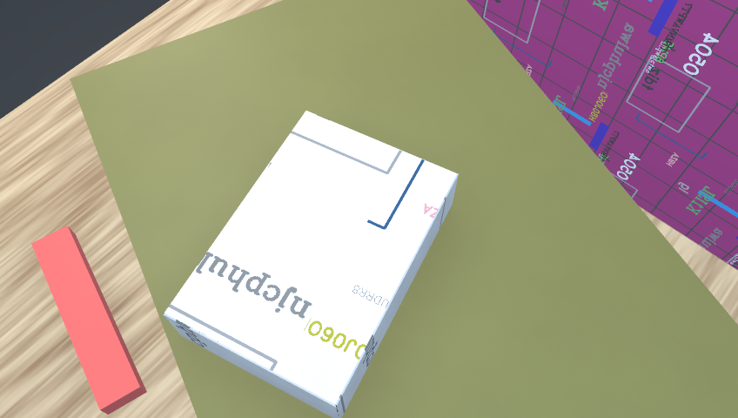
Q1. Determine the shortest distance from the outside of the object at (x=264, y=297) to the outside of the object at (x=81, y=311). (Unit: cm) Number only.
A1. 2.9

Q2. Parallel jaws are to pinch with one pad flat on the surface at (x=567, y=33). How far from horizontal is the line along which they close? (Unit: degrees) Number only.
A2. 0

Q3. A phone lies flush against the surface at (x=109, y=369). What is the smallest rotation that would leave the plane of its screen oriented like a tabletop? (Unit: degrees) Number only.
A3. 0

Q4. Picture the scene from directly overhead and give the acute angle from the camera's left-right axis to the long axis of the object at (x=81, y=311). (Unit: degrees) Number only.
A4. 58

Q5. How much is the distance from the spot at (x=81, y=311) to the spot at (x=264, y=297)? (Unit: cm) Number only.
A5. 10.9

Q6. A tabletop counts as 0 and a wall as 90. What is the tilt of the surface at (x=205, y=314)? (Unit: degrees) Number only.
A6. 0

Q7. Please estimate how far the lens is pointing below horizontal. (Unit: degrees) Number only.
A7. 61

